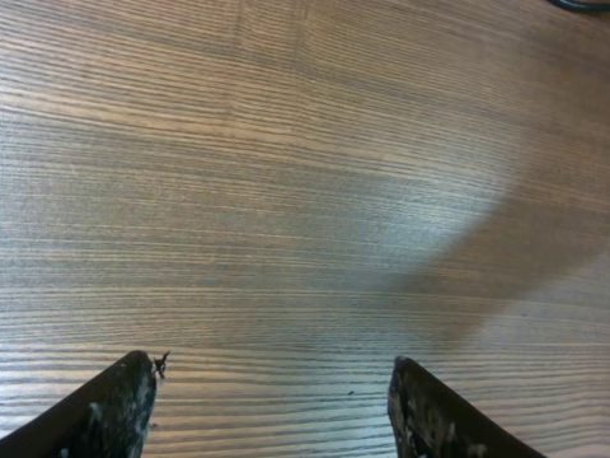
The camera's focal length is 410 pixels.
farther one between point (59, 27) and point (174, 433): Point (174, 433).
point (60, 66) vs point (562, 102) nearer camera: Point (60, 66).
range to point (144, 56): 213 millimetres.
